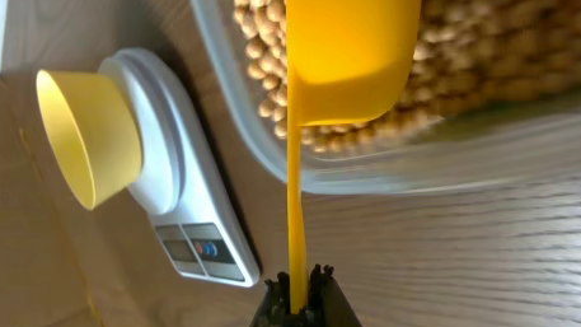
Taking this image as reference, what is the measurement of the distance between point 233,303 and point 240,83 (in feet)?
0.98

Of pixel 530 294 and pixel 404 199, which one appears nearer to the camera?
pixel 530 294

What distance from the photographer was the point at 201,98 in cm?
32.0

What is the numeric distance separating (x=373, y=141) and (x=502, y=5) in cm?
5.3

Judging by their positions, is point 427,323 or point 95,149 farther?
point 95,149

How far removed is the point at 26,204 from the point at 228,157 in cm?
86.4

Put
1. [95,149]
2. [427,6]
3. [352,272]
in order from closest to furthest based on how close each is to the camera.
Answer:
[427,6]
[352,272]
[95,149]

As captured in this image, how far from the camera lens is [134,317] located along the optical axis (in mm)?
739

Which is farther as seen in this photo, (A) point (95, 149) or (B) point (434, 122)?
(A) point (95, 149)

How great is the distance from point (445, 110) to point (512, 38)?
0.089ft

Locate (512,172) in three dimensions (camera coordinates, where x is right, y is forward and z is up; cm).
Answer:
(4.9, 9.0, -0.2)

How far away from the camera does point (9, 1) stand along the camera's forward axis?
2.250ft

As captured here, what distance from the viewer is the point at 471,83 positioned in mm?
122

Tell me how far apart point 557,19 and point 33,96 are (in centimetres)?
86.8

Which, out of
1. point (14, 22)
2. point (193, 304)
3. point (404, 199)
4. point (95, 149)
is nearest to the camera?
point (404, 199)

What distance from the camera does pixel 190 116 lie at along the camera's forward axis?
0.32 m

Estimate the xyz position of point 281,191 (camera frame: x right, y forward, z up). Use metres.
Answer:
(-0.006, 0.282, -0.019)

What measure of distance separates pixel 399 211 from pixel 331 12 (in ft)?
0.46

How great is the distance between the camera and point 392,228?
0.724ft

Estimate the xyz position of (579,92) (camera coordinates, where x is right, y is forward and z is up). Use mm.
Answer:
(66, 93, 16)

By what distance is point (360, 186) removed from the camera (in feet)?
0.41

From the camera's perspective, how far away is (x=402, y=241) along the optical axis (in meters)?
0.22

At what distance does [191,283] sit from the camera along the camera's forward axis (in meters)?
0.47
